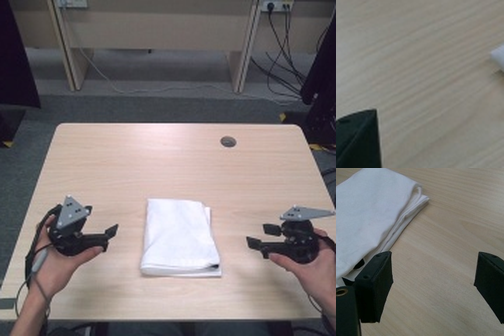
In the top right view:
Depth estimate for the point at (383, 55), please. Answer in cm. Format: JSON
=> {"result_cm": 30.2}
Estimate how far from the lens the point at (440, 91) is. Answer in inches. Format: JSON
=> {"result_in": 10.3}
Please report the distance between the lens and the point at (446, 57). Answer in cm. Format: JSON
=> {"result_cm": 29.0}
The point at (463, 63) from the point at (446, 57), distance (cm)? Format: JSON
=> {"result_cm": 1.7}
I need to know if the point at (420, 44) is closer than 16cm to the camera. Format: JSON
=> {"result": false}
